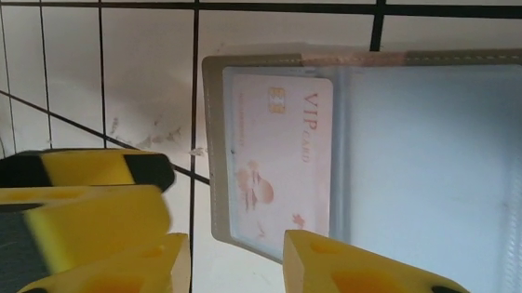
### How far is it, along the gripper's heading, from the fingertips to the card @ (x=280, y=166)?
7.3 cm

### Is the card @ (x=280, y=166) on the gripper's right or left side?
right

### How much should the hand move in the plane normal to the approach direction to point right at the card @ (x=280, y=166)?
2.2 cm right / 2.5 cm down

